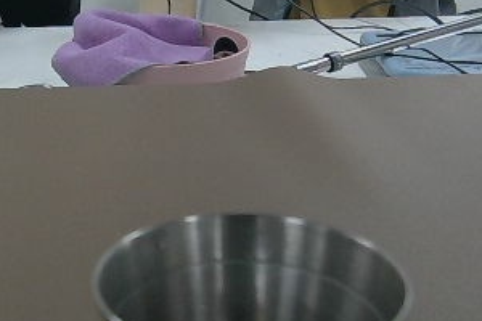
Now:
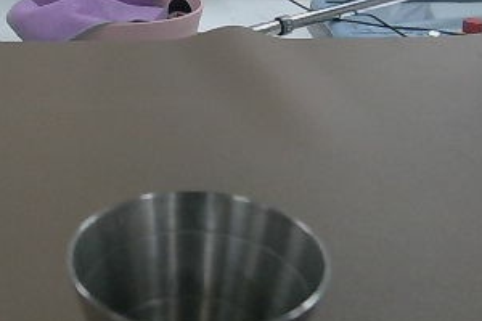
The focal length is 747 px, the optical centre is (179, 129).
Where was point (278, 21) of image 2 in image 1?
[327, 58]
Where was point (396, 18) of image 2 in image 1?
[450, 51]
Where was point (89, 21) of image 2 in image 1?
[134, 64]
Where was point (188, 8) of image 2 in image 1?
[235, 48]
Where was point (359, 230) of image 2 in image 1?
[424, 293]
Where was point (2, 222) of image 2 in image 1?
[43, 285]
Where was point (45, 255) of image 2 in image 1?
out of view
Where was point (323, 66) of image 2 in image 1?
[378, 108]
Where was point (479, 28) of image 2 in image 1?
out of view
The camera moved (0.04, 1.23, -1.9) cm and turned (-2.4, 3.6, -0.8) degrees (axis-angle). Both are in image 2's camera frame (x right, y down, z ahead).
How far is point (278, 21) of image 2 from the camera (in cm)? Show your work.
In image 1: (327, 58)
Lens distortion: small
Corrected for the turn = (327, 58) rotated by (2.4, -3.6, 0.8) degrees = (281, 29)
Parallax in y = 29 - 21 = 8 px, too small to triangulate
Estimated depth ~ 97.4 cm
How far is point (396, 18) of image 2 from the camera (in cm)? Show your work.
In image 1: (450, 51)
Lens distortion: small
Corrected for the turn = (450, 51) rotated by (2.4, -3.6, 0.8) degrees = (400, 25)
Parallax in y = 25 - 18 = 7 px, too small to triangulate
Estimated depth ~ 103.6 cm
